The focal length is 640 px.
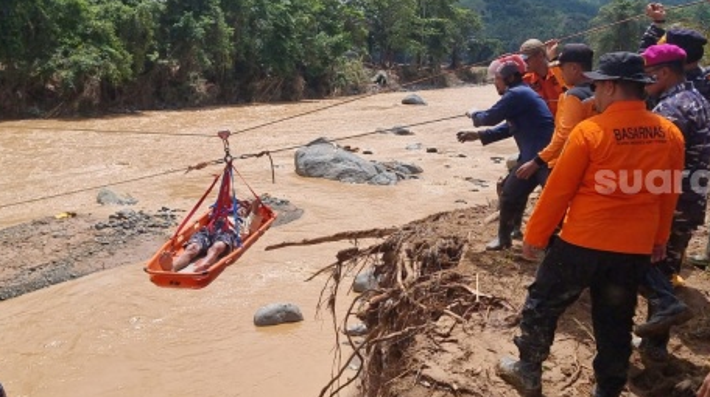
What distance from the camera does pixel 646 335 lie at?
312 cm

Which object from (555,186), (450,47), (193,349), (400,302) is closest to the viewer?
(555,186)

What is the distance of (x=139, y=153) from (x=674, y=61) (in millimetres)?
14875

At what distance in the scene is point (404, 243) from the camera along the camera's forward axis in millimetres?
4538

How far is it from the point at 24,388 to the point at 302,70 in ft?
90.2

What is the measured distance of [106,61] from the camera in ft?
70.4

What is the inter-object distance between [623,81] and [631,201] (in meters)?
0.50

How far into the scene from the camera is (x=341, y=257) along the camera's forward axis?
14.0 feet

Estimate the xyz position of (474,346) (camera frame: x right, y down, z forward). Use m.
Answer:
(0.62, 0.77, 3.40)

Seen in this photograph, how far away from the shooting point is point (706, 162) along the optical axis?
362cm

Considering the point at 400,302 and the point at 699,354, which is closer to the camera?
the point at 699,354

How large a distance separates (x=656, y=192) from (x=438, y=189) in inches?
414

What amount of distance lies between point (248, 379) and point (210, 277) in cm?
99

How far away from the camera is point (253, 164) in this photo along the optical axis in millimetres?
15482

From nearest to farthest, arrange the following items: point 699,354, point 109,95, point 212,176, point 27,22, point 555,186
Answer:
1. point 555,186
2. point 699,354
3. point 212,176
4. point 27,22
5. point 109,95

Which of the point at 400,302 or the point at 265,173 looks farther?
the point at 265,173

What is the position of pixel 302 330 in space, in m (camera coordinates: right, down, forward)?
(-0.55, 1.37, 6.71)

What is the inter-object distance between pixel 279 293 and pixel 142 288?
1671 mm

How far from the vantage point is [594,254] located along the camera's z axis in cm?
272

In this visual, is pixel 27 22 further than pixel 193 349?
Yes

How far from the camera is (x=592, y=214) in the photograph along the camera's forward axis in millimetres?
2704

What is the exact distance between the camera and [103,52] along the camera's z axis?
21664mm

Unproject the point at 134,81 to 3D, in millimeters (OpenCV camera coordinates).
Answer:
(-8439, -4474, 24249)
